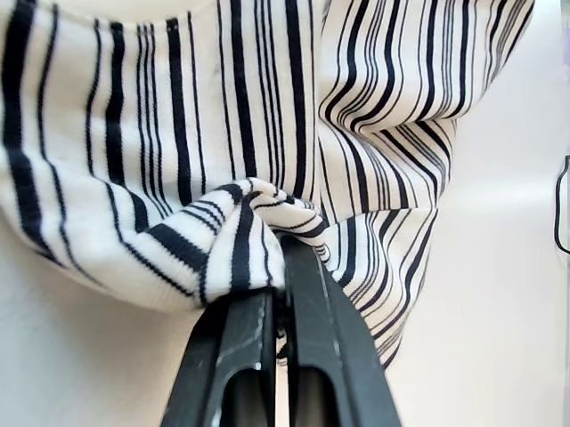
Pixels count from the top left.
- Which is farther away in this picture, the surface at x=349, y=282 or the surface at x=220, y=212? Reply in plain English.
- The surface at x=349, y=282, by depth.
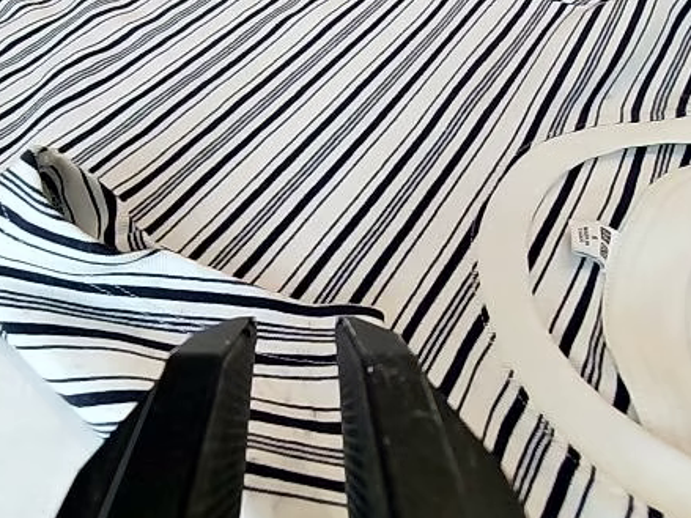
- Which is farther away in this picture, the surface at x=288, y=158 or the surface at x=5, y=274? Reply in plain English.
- The surface at x=288, y=158, by depth.
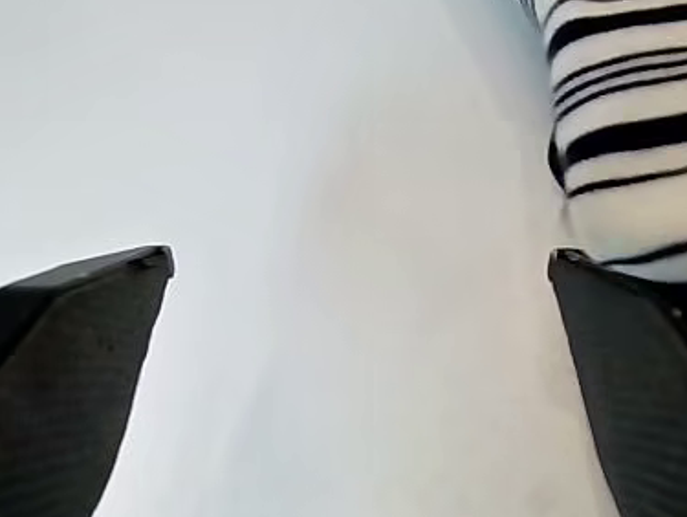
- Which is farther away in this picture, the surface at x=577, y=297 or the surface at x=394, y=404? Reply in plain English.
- The surface at x=394, y=404, by depth.
